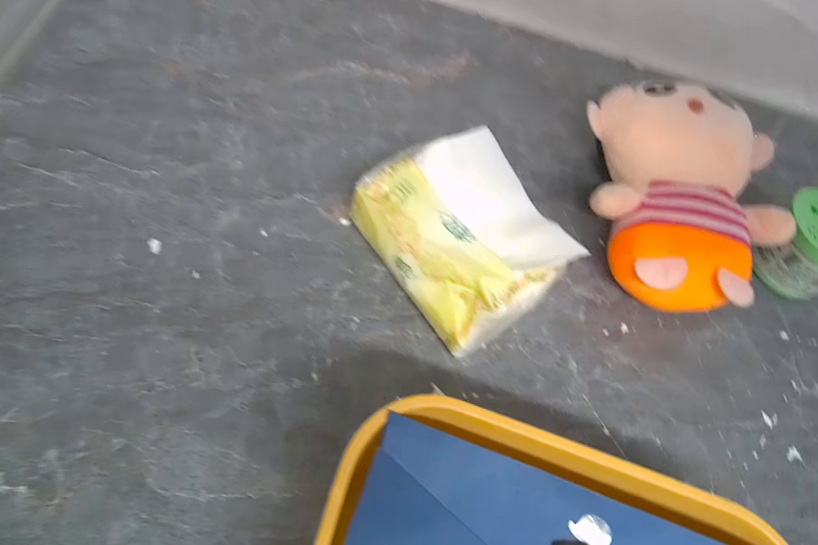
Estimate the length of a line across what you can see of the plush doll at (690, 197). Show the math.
Actual size ≈ 15.5 cm
Edges: (678, 82), (702, 309)
Size in the image = √((702 - 678)² + (309 - 82)²) = 228 px
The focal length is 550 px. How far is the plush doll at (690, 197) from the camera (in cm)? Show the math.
Depth = focal length · actual size / size in the image = 550 · 15.5 / 228 = 37.4 cm
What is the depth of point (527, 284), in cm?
34.1
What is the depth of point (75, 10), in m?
0.445
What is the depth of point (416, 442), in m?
0.262
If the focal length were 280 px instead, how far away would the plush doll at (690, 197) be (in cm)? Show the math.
Depth = focal length · actual size / size in the image = 280 · 15.5 / 228 = 19.0 cm
